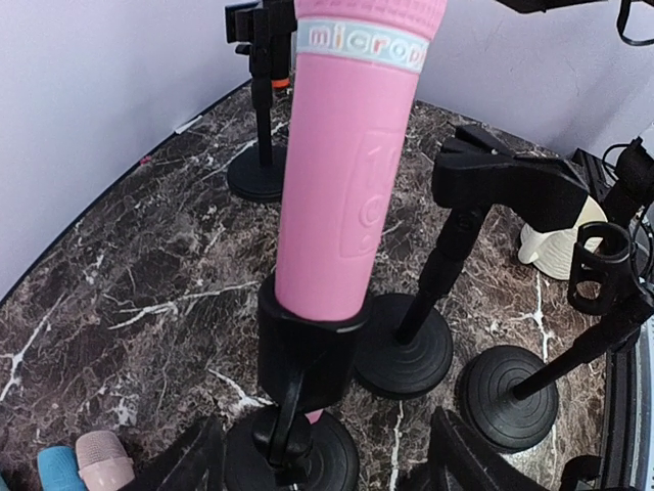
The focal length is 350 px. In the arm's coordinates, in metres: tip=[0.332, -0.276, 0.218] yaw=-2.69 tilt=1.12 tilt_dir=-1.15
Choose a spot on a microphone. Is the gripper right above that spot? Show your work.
Microphone: pixel (105, 464)
Going straight down, the gripper lands at: (312, 472)
Gap right in the picture ≈ -0.160 m
Gap up in the picture ≈ -0.017 m, ignoring height (the point only appears above the landing spot because of the viewpoint)
Picture right, in the arm's axes = (cos(yaw), sin(yaw)) = (cos(-2.69), sin(-2.69)) = (-0.900, -0.436)
Picture up, in the arm's axes = (-sin(yaw), cos(yaw)) = (0.436, -0.900)
Move = gap right * picture right + gap up * picture up = -0.160 * (-0.900, -0.436) + (-0.017) * (0.436, -0.900) = (0.137, 0.085) m
Target = tip + move = (0.332, -0.276) + (0.137, 0.085) = (0.469, -0.191) m
Length of the move = sqrt(0.137^2 + 0.085^2) = 0.161 m
Lined up (within 0.02 m)? 0.161 >= 0.02, so no
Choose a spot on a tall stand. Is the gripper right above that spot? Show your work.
Tall stand: pixel (264, 25)
Going straight down, the gripper lands at: (312, 472)
Gap right in the picture ≈ -0.053 m
Gap up in the picture ≈ 0.333 m
Picture right, in the arm's axes = (cos(yaw), sin(yaw)) = (cos(-2.69), sin(-2.69)) = (-0.900, -0.436)
Picture up, in the arm's axes = (-sin(yaw), cos(yaw)) = (0.436, -0.900)
Move = gap right * picture right + gap up * picture up = -0.053 * (-0.900, -0.436) + 0.333 * (0.436, -0.900) = (0.193, -0.277) m
Target = tip + move = (0.332, -0.276) + (0.193, -0.277) = (0.525, -0.553) m
Length of the move = sqrt(0.193^2 + (-0.277)^2) = 0.338 m
Lined up (within 0.02 m)? 0.338 >= 0.02, so no
